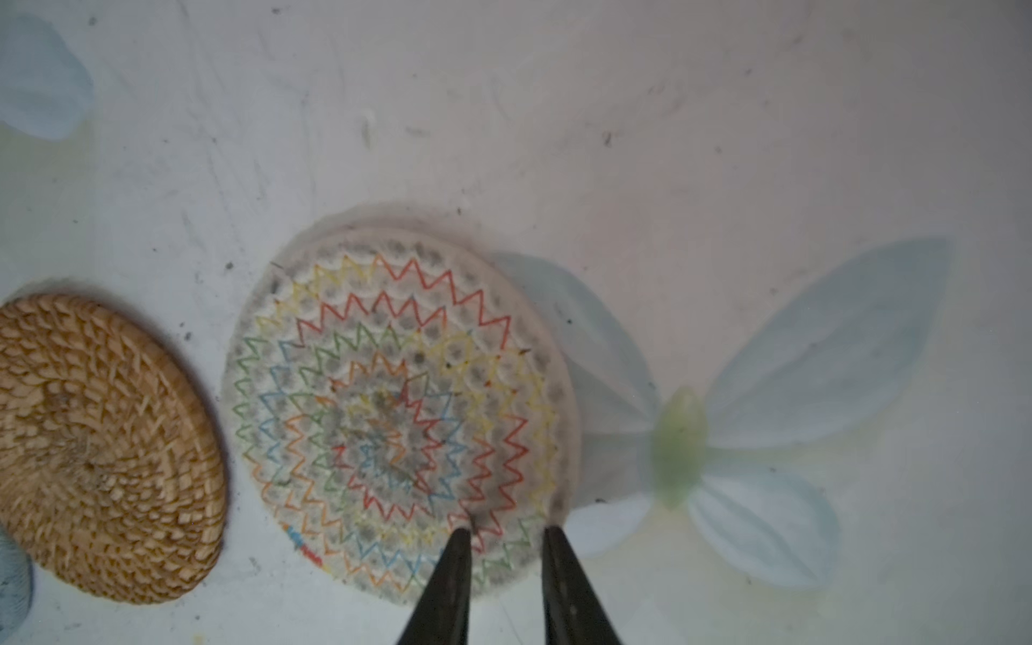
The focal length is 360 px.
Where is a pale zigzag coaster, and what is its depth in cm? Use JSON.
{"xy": [391, 402], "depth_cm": 10.2}
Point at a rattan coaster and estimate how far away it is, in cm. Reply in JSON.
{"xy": [94, 446], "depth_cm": 12.3}
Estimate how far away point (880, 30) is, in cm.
7.4
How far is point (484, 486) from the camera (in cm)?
10.3
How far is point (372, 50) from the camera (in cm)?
8.9
